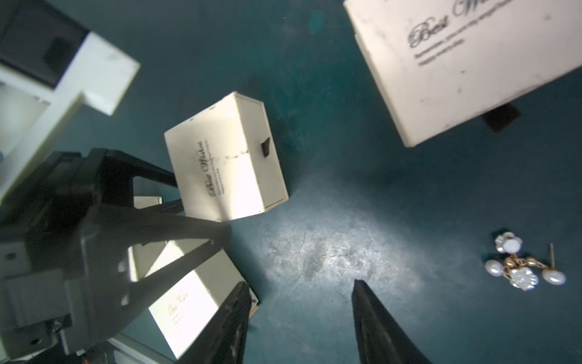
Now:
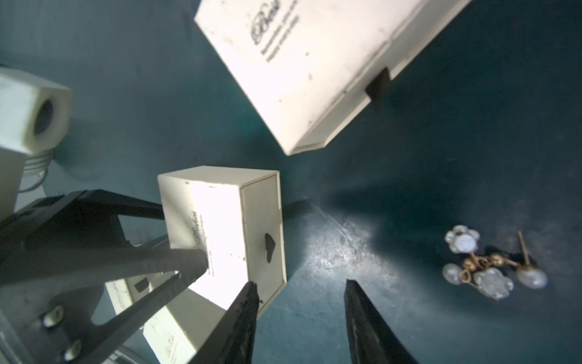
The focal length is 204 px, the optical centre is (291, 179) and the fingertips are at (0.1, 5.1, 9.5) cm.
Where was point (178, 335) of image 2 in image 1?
[195, 293]
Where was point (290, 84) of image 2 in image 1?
[437, 90]
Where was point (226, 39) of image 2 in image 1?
[379, 32]
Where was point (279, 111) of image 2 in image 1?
[418, 108]
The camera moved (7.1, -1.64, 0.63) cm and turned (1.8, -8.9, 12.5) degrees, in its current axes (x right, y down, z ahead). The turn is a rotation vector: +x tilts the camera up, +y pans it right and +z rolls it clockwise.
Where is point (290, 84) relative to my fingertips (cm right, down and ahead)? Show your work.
Same point in image 1: (437, 90)
Lens distortion: small
With the camera's turn undone = (437, 90) rotated by (-1.8, 8.9, -12.5) degrees = (462, 51)
Disparity in x = 462 - 290 = 172 px
Pixels from centre = 462 - 291 = 171 px
Depth = (focal length * move right - pixels from centre * move ahead) / disparity = (204 * 7.1 - 171 * 0.63) / 172 = (1448.4 - 107.73) / 172 = 1340.67 / 172 = 7.8 cm
Right of the camera ~ 0.0 cm
Down from the camera ~ -3.4 cm
Offset = (right, down, depth) - fingertips = (0.0, -3.4, 7.8) - (0.1, 5.1, 9.5) = (-0.1, -8.5, -1.7) cm
Between the fingers? no
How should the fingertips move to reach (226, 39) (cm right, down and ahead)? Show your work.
Same point in image 1: (379, 32)
Lens distortion: small
With the camera's turn undone = (379, 32) rotated by (-1.8, 8.9, -12.5) degrees = (380, 12)
Disparity in x = 380 - 226 = 154 px
Pixels from centre = 380 - 291 = 89 px
Depth = (focal length * move right - pixels from centre * move ahead) / disparity = (204 * 7.1 - 89 * 0.63) / 154 = (1448.4 - 56.07) / 154 = 1392.33 / 154 = 9.0 cm
Right of the camera ~ -2.9 cm
Down from the camera ~ -5.8 cm
Offset = (right, down, depth) - fingertips = (-2.9, -5.8, 9.0) - (0.1, 5.1, 9.5) = (-3.0, -10.9, -0.5) cm
Between the fingers? no
